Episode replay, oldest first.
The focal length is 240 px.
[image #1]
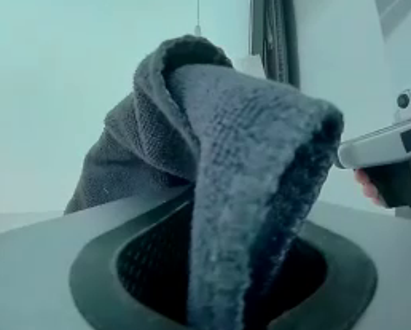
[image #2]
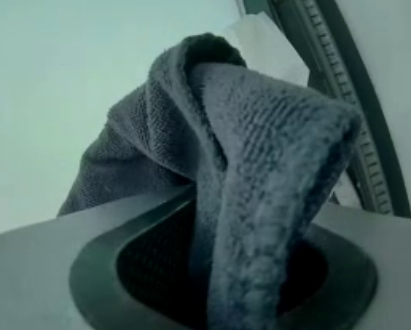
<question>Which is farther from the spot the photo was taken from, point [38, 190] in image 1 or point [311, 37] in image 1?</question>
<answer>Comparing point [38, 190] in image 1 with point [311, 37] in image 1, the object at greater depth is point [311, 37] in image 1.</answer>
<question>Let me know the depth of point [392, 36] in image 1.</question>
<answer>Along the camera's viewing axis, point [392, 36] in image 1 is 19.5 in out.</answer>
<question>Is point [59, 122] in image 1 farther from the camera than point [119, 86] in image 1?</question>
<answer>Nope.</answer>
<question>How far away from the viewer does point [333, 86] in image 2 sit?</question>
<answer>Point [333, 86] in image 2 sits 11.9 in from the camera.</answer>
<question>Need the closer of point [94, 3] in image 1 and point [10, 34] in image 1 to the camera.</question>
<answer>Of point [94, 3] in image 1 and point [10, 34] in image 1, nearest the camera position is point [10, 34] in image 1.</answer>
